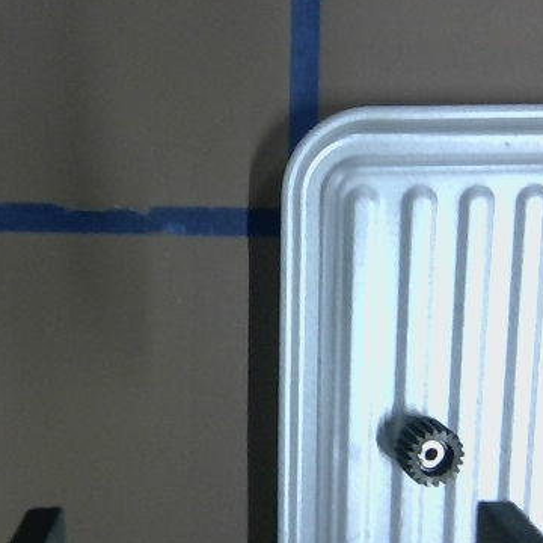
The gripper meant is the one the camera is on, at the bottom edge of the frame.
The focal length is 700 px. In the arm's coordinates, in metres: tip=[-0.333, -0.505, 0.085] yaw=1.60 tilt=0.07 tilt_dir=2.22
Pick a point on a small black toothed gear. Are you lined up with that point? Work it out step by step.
Small black toothed gear: at (427, 450)
Where the gripper would land: (233, 412)
Gap right in the picture ≈ 0.069 m
Gap up in the picture ≈ -0.014 m
Picture right, in the arm's axes = (cos(yaw), sin(yaw)) = (cos(1.60), sin(1.60)) = (-0.029, 1.000)
Picture up, in the arm's axes = (-sin(yaw), cos(yaw)) = (-1.000, -0.029)
Move = gap right * picture right + gap up * picture up = 0.069 * (-0.029, 1.000) + (-0.014) * (-1.000, -0.029) = (0.012, 0.069) m
Target = tip + move = (-0.333, -0.505) + (0.012, 0.069) = (-0.321, -0.436) m
Distance to move = sqrt(0.012^2 + 0.069^2) = 0.070 m
Lined up (within 0.02 m)? 0.070 >= 0.02, so no
